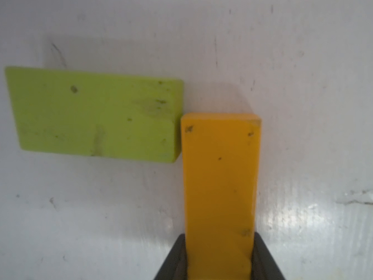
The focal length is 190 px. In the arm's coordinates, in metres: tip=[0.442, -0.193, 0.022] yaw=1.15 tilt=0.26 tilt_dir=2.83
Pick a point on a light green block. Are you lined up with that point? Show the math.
Light green block: pixel (94, 113)
Going straight down, the gripper lands at: (208, 237)
Offset right in the picture ~ -0.041 m
Offset up in the picture ~ 0.060 m
Picture right, in the arm's axes = (cos(yaw), sin(yaw)) = (cos(1.15), sin(1.15)) = (0.408, 0.913)
Picture up, in the arm's axes = (-sin(yaw), cos(yaw)) = (-0.913, 0.408)
Move = offset right * picture right + offset up * picture up = -0.041 * (0.408, 0.913) + 0.060 * (-0.913, 0.408) = (-0.072, -0.013) m
New position = tip + move = (0.442, -0.193) + (-0.072, -0.013) = (0.370, -0.206) m
Length of the move = sqrt((-0.072)**2 + (-0.013)**2) = 0.073 m
Lined up (within 0.02 m)? 0.073 >= 0.02, so no
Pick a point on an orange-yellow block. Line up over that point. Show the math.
Orange-yellow block: pixel (220, 185)
Going straight down, the gripper lands at: (208, 237)
Offset right in the picture ~ 0.005 m
Offset up in the picture ~ 0.035 m
Picture right, in the arm's axes = (cos(yaw), sin(yaw)) = (cos(1.15), sin(1.15)) = (0.408, 0.913)
Picture up, in the arm's axes = (-sin(yaw), cos(yaw)) = (-0.913, 0.408)
Move = offset right * picture right + offset up * picture up = 0.005 * (0.408, 0.913) + 0.035 * (-0.913, 0.408) = (-0.030, 0.019) m
New position = tip + move = (0.442, -0.193) + (-0.030, 0.019) = (0.412, -0.174) m
Length of the move = sqrt((-0.030)**2 + 0.019**2) = 0.036 m
Lined up before the move (within 0.02 m)? 0.036 >= 0.02, so no
